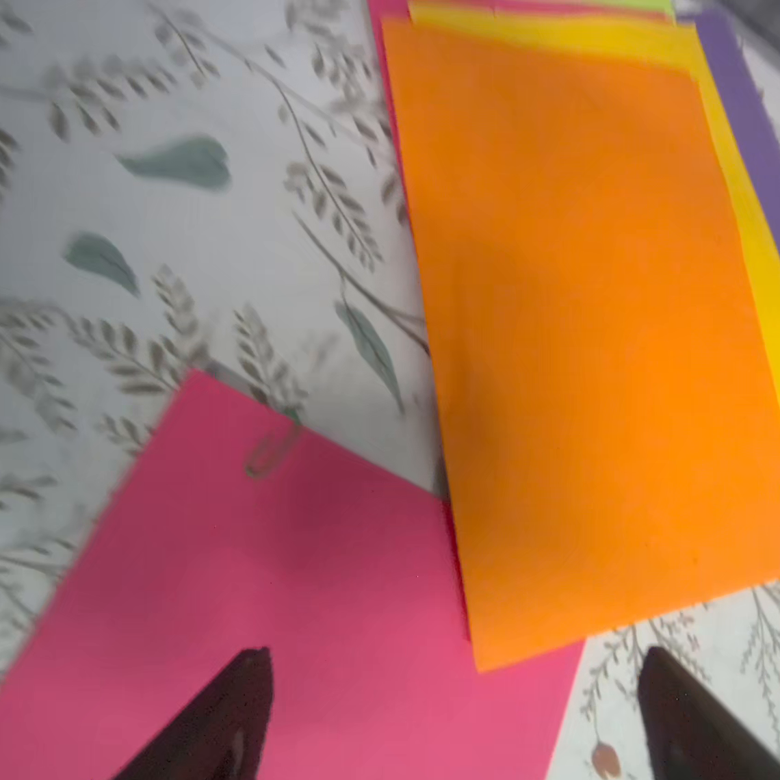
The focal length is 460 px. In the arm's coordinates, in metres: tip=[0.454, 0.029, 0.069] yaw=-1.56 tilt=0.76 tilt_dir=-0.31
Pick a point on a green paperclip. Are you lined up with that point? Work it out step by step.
Green paperclip: pixel (275, 450)
Where the gripper would land, going straight down: (403, 624)
Gap right in the picture ≈ -0.041 m
Gap up in the picture ≈ 0.048 m
Picture right, in the arm's axes = (cos(yaw), sin(yaw)) = (cos(-1.56), sin(-1.56)) = (0.011, -1.000)
Picture up, in the arm's axes = (-sin(yaw), cos(yaw)) = (1.000, 0.011)
Move = gap right · picture right + gap up · picture up = -0.041 · (0.011, -1.000) + 0.048 · (1.000, 0.011) = (0.048, 0.042) m
Goal = tip + move = (0.454, 0.029) + (0.048, 0.042) = (0.502, 0.071) m
Length of the move = √(0.048² + 0.042²) = 0.064 m
Lined up (within 0.02 m)? 0.064 ≥ 0.02, so no
